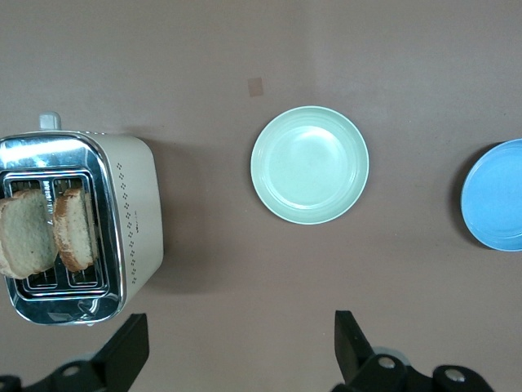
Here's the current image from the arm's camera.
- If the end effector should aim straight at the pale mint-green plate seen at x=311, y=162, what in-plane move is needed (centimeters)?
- In the plane normal to the approach direction, the tool must move to align with the pale mint-green plate seen at x=311, y=162 by 9.2cm to the right and 9.1cm up.
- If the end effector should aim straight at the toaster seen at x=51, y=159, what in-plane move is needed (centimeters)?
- In the plane normal to the approach direction, the tool must move to align with the toaster seen at x=51, y=159 by 24.2cm to the left and 9.1cm up.
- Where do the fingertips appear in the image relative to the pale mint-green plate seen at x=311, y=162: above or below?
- The fingertips appear below the pale mint-green plate seen at x=311, y=162 in the image.
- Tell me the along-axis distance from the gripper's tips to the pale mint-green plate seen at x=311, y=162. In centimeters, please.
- The approach-axis offset between the TCP and the pale mint-green plate seen at x=311, y=162 is 39.3cm.
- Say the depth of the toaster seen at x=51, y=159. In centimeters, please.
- In camera coordinates, the toaster seen at x=51, y=159 has a depth of 37.3cm.
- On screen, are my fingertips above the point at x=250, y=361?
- Yes.
